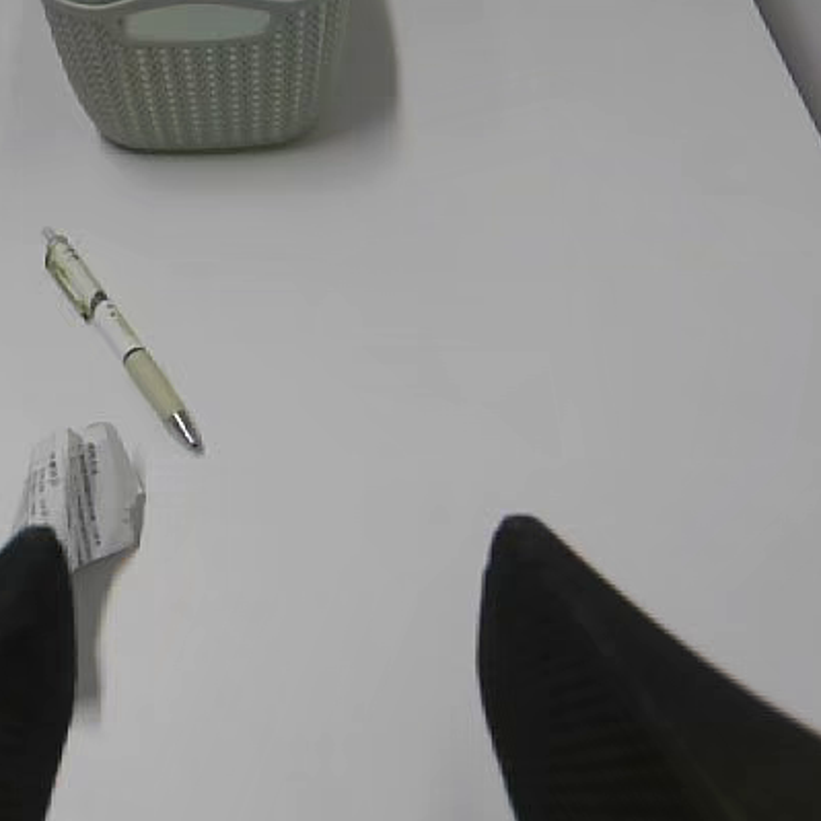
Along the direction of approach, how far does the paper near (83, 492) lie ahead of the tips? 215 mm
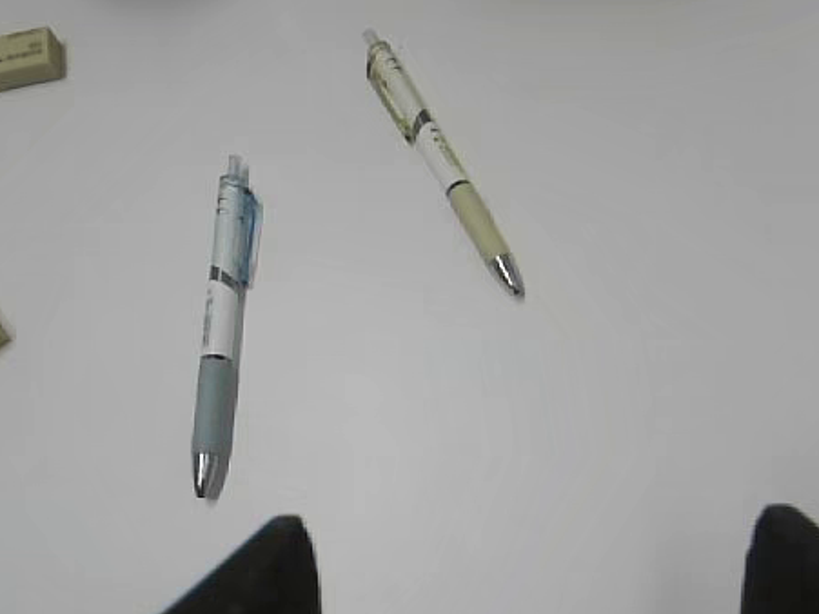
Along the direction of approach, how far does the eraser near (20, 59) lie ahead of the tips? 324 mm
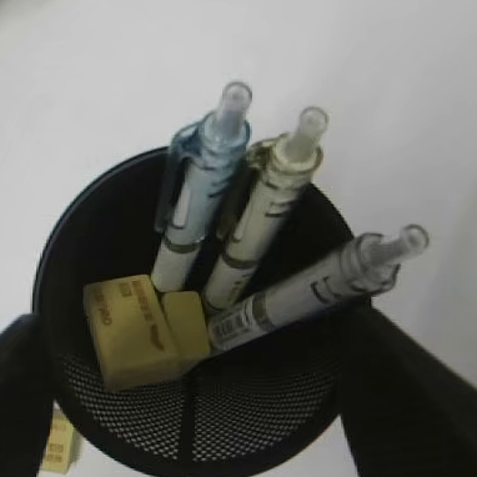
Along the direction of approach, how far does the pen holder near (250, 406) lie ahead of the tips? 39 mm
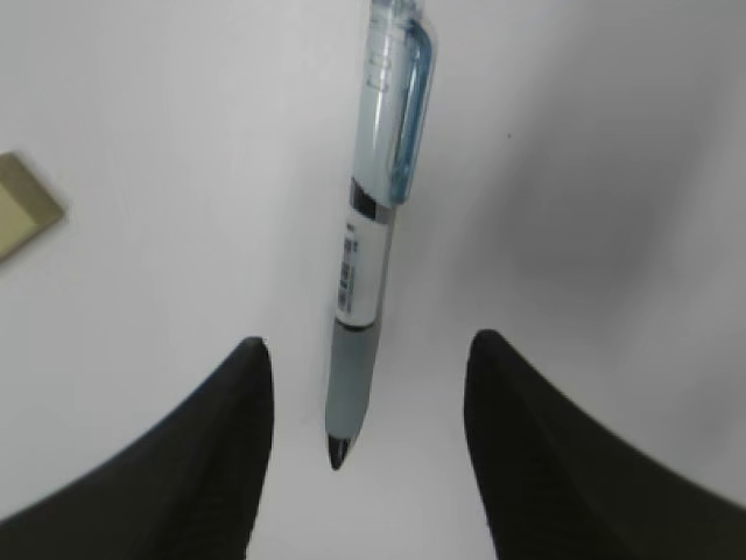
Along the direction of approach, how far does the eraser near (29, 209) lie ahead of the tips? 46 mm
